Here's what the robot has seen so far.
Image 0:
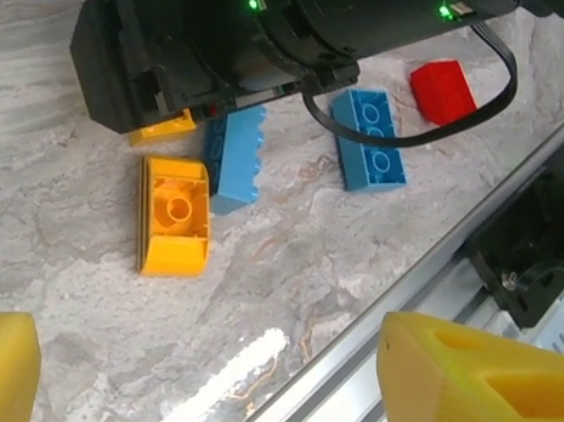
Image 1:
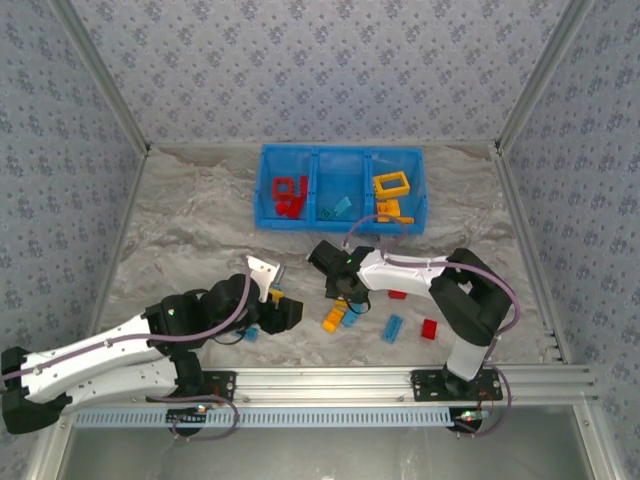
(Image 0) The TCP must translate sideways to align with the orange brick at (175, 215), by 1.6 cm left.
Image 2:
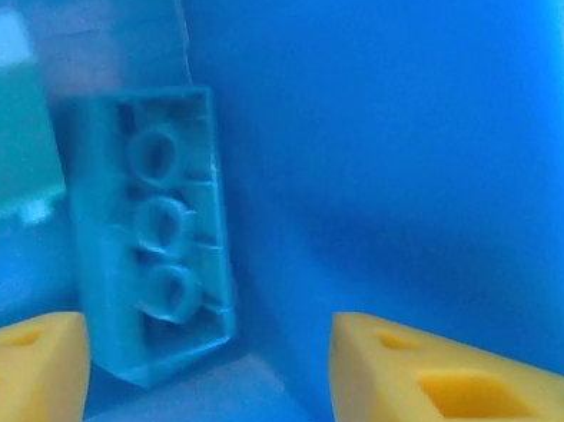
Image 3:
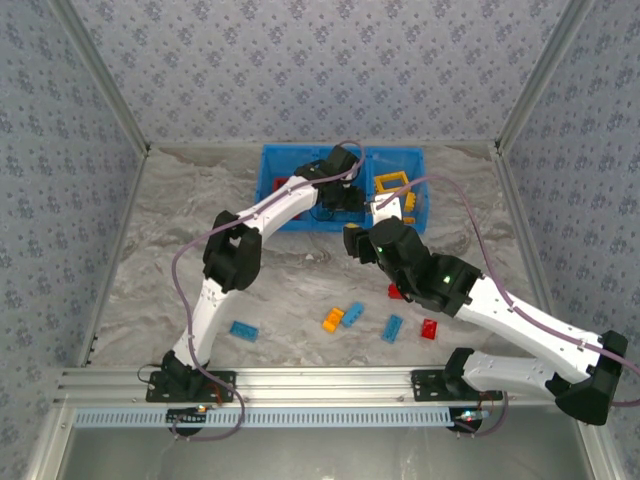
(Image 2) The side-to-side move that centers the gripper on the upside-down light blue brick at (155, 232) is 1.2 cm left.
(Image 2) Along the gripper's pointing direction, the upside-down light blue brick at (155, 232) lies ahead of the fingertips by 4.0 cm.
